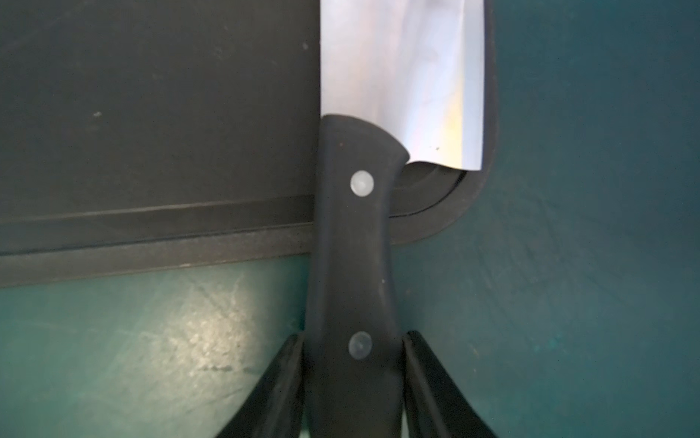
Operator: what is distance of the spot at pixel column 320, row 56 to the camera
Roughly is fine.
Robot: 0.10 m
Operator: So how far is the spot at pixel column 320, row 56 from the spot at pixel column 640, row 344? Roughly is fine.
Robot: 0.19 m
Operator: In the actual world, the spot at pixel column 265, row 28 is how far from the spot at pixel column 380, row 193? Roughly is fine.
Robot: 0.07 m
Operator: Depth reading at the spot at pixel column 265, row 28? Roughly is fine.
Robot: 0.09 m
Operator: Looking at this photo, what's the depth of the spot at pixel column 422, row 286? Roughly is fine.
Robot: 0.11 m
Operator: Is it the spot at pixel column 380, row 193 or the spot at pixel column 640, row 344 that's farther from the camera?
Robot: the spot at pixel column 640, row 344
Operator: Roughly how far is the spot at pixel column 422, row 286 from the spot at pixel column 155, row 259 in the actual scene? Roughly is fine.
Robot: 0.10 m
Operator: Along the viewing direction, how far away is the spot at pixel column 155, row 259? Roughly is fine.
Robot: 0.09 m
